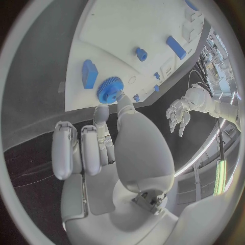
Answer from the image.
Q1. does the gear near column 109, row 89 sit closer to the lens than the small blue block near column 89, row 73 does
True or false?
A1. false

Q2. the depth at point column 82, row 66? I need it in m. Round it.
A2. 0.07m

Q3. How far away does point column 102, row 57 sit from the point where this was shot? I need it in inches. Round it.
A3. 3in

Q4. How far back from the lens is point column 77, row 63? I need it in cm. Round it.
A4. 6cm

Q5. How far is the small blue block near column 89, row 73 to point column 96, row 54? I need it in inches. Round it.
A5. 1in

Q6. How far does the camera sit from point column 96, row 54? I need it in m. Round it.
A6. 0.07m

